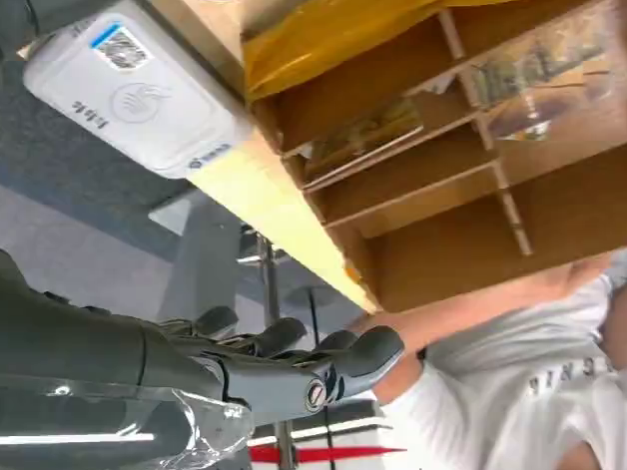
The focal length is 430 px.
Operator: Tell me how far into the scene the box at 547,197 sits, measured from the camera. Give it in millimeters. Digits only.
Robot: 288
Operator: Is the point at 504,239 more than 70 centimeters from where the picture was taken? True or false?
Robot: False
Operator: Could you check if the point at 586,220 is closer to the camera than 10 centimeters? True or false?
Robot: False
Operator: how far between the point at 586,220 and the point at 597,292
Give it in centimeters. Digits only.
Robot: 75.2
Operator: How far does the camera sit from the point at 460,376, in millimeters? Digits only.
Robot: 822
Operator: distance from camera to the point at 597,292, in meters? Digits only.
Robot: 0.898
